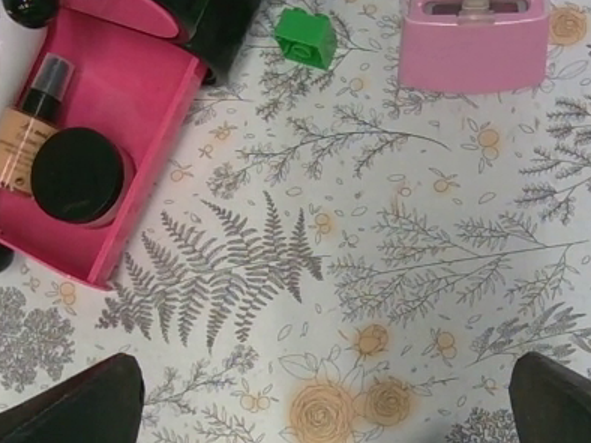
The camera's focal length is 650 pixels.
Not the length, the width: how wide is the green brick at (302, 32), in millimeters? Number only.
=> 40
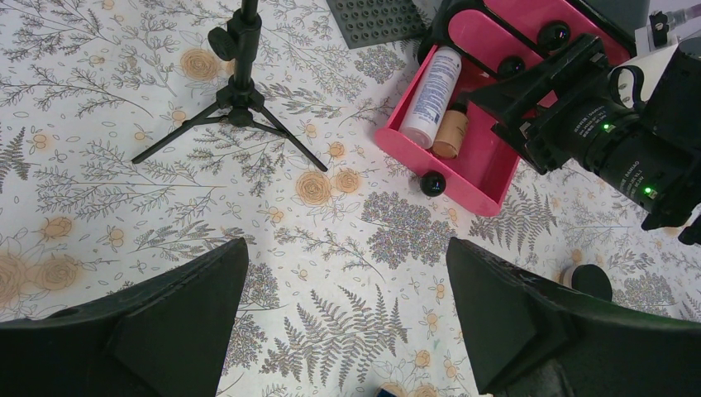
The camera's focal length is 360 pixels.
Not the length, the width: how wide is the white tube at (422, 119), in millimeters? Number only.
=> 39
